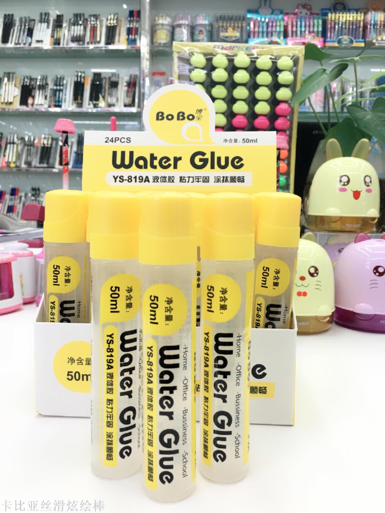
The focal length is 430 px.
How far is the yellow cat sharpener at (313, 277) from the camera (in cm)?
52.2
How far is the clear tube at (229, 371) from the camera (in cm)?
23.0
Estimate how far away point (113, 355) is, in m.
0.220
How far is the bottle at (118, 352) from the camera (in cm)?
23.1
